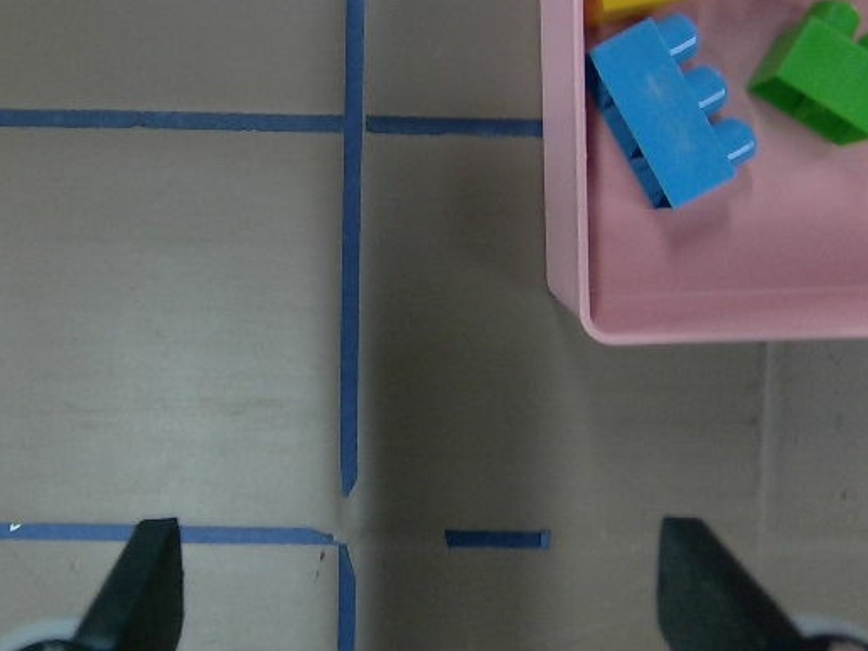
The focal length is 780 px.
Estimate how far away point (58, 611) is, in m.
0.46
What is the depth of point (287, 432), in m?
0.45
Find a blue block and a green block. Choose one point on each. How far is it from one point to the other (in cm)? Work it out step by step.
Blue block: pixel (658, 107), depth ≈ 40.6 cm
Green block: pixel (835, 81), depth ≈ 40.6 cm
Offset across the image ≈ 9.4 cm
Depth offset = 40.6 - 40.6 = 0.0 cm
Straight-line distance = √(offset across the image² + depth offset²) = √(9.4² + 0.0²) = 9.4 cm
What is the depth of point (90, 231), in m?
0.45
